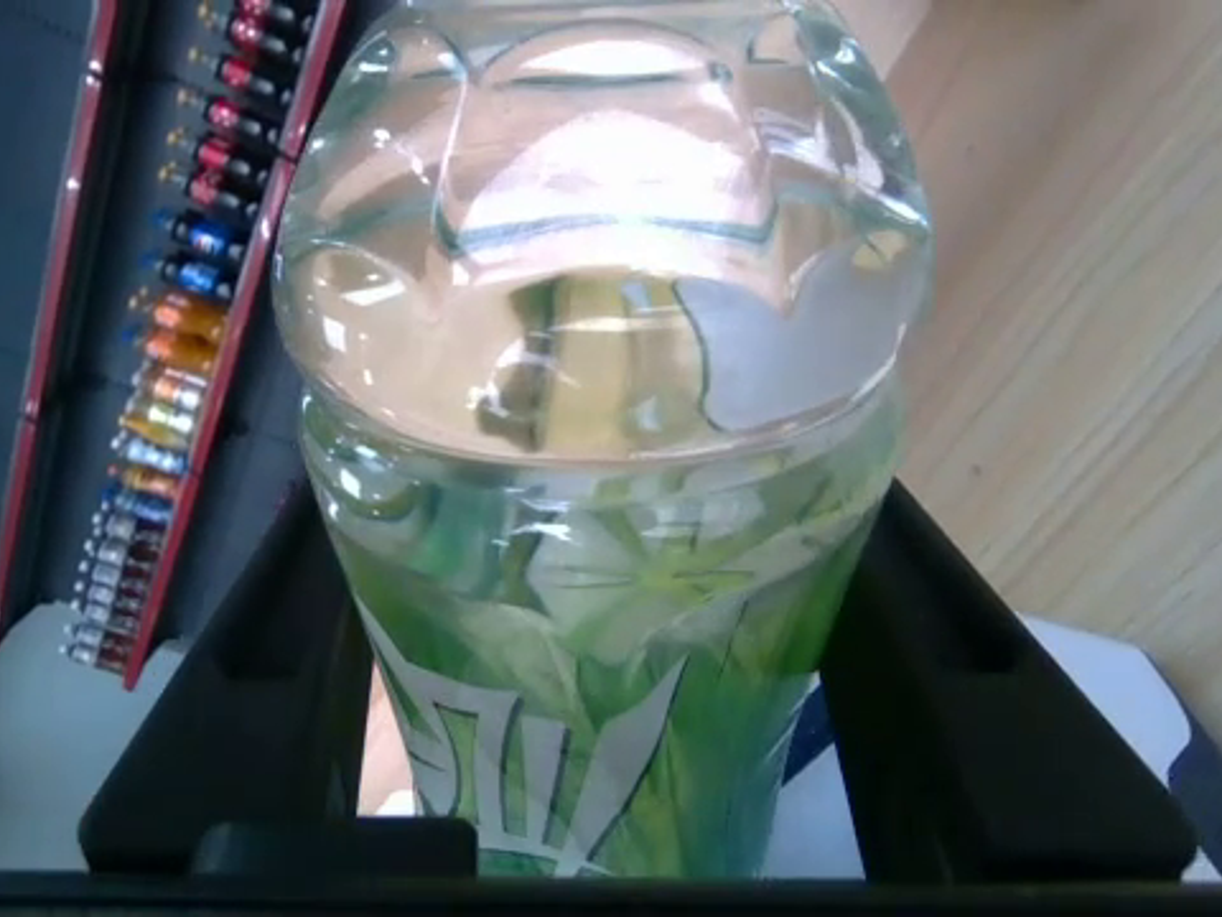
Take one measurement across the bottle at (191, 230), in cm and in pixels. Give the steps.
Physical size ≈ 18.8 cm
Endpoints: (157, 214), (243, 254)
Size in pixels = √((243 − 157)² + (254 − 214)²) = 95 px
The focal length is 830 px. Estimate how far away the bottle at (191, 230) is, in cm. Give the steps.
Distance from the camera = focal length × physical size ÷ size in pixels = 830 × 18.8 ÷ 95 = 164.3 cm
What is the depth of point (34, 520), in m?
2.048
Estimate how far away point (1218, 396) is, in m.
0.203
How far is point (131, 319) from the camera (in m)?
1.834
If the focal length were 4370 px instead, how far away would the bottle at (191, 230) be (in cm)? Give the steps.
Distance from the camera = focal length × physical size ÷ size in pixels = 4370 × 18.8 ÷ 95 = 864.8 cm
